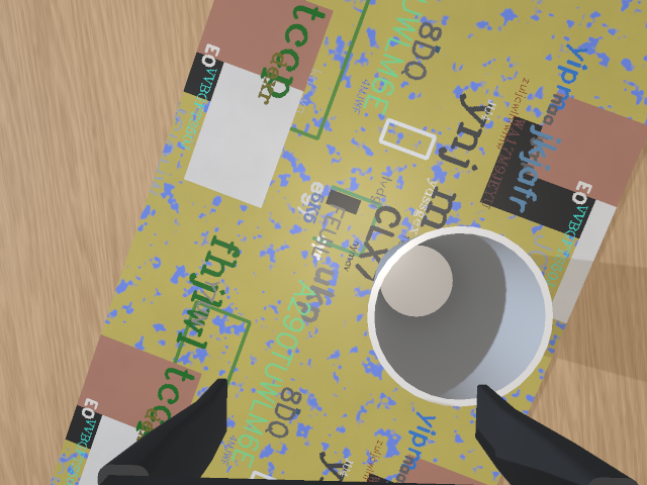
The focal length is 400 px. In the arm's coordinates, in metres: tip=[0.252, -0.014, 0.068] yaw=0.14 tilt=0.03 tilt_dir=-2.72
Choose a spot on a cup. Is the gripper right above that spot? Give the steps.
Cup: at (459, 314)
Going straight down, the gripper lands at: (347, 324)
Gap right in the image ≈ 0.068 m
Gap up in the image ≈ 0.016 m
Image right, in the arm's axes = (cos(yaw), sin(yaw)) = (cos(0.14), sin(0.14)) = (0.990, 0.140)
Image up, in the arm's axes = (-sin(yaw), cos(yaw)) = (-0.140, 0.990)
Move = gap right * image right + gap up * image up = 0.068 * (0.990, 0.140) + 0.016 * (-0.140, 0.990) = (0.065, 0.025) m
Target = tip + move = (0.252, -0.014) + (0.065, 0.025) = (0.317, 0.011) m
Distance to move = sqrt(0.065^2 + 0.025^2) = 0.070 m
Lined up (within 0.02 m)? 0.070 >= 0.02, so no
